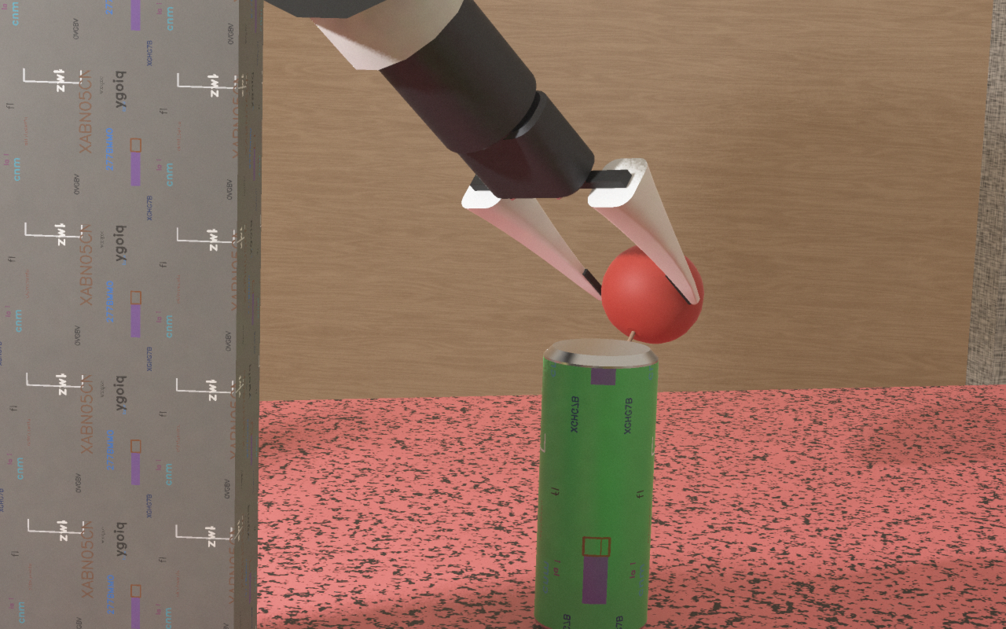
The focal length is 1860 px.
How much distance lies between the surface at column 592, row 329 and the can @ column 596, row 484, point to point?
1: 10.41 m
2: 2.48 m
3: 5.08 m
2
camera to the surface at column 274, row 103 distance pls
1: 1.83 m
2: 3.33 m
2
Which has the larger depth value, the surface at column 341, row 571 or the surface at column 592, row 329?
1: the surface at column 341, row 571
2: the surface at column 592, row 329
2
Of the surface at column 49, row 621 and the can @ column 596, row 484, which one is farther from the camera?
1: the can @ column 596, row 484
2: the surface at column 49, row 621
1
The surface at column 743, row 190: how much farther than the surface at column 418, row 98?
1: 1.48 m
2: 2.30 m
2
